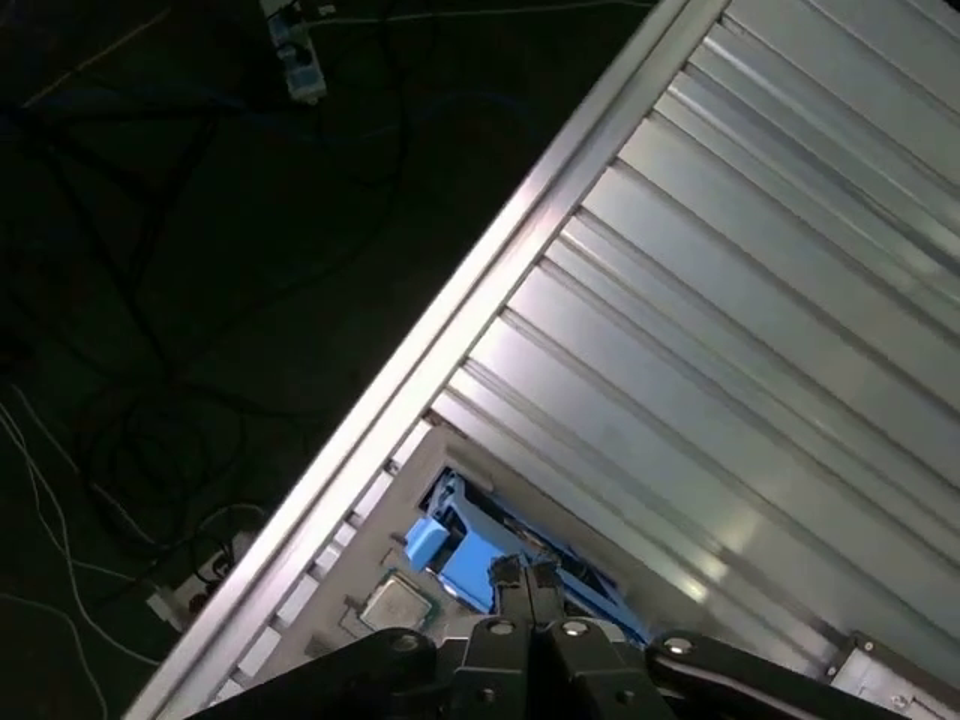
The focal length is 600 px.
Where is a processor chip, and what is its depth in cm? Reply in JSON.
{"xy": [395, 606], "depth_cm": 34.3}
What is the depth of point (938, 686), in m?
0.307
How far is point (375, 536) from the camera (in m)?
0.356
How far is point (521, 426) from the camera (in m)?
0.369
